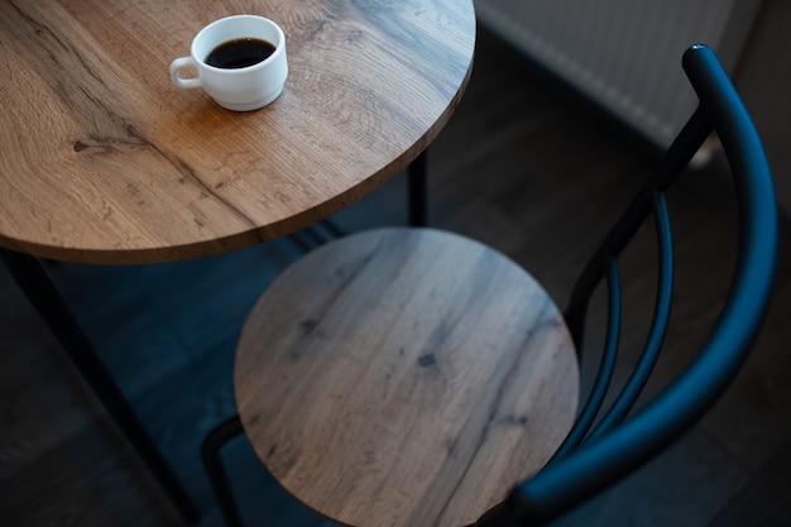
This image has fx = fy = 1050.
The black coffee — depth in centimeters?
95 cm
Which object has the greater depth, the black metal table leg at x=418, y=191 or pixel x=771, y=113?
pixel x=771, y=113
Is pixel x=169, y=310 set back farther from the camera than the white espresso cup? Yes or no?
yes
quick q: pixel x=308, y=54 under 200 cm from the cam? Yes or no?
yes
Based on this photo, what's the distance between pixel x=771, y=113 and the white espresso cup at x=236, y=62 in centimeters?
90 cm
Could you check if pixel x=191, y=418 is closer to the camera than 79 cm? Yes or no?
no
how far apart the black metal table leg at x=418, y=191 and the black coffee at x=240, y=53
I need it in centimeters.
42 cm
